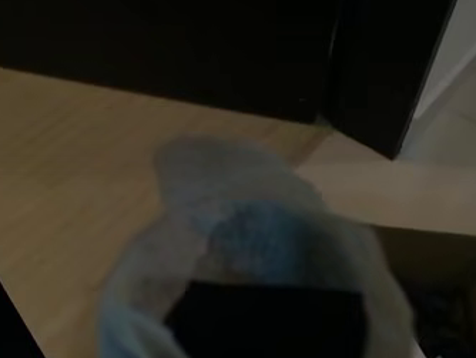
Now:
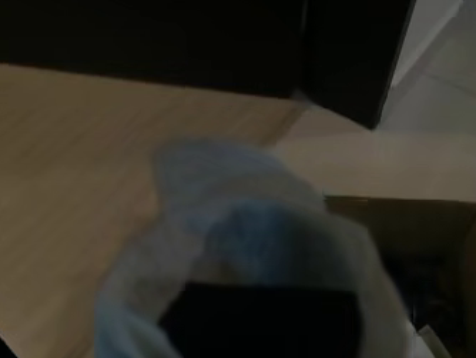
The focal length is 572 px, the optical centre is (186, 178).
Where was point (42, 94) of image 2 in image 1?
[69, 105]
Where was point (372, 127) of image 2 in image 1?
[392, 157]
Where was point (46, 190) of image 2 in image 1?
[68, 199]
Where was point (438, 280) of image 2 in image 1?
[451, 312]
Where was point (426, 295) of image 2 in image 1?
[439, 327]
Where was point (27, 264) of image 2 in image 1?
[46, 270]
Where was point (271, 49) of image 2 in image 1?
[297, 74]
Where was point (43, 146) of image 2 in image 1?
[68, 155]
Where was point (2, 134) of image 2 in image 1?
[28, 142]
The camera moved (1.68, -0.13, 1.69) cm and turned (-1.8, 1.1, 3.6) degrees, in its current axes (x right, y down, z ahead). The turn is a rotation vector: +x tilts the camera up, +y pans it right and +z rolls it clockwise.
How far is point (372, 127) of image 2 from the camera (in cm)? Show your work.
Same point in image 1: (392, 157)
Lens distortion: small
With the camera's turn undone = (392, 157) rotated by (1.8, -1.1, -3.6) degrees = (378, 127)
Parallax in x = 378 - 372 = 6 px, too small to triangulate
Depth ≈ 100.3 cm
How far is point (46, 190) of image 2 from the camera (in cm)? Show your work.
Same point in image 1: (68, 199)
Lens distortion: small
With the camera's turn undone = (68, 199) rotated by (1.8, -1.1, -3.6) degrees = (58, 189)
Parallax in x = 58 - 46 = 12 px
Pixels from centre = 58 - 186 = -128 px
Depth = (focal length * move right - pixels from centre * move ahead) / parallax = (572 * 1.68 - (-128) * 1.69) / 12 = (960.96 - (-216.32)) / 12 = 1177.28 / 12 = 98.1 cm
